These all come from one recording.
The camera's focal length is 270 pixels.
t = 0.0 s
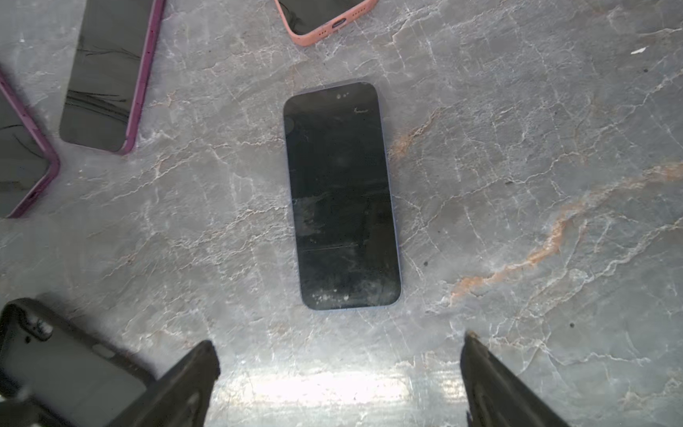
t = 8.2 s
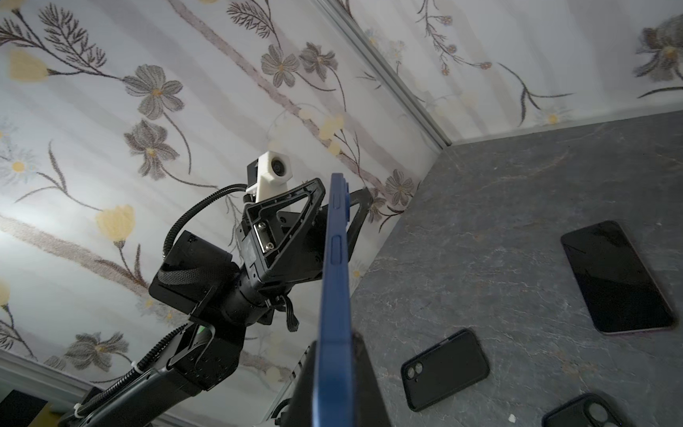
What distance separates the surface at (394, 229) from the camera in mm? approx. 809 mm
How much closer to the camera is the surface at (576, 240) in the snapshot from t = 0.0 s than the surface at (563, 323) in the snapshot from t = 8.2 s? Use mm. 202 mm
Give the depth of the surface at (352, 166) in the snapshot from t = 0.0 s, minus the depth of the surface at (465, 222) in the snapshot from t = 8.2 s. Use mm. -424 mm
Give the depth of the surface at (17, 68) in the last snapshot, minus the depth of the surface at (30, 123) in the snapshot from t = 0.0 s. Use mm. 261 mm
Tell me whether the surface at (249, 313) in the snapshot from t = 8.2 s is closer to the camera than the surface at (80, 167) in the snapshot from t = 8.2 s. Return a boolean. true
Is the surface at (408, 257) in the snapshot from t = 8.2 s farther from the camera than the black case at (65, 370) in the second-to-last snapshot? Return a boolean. true
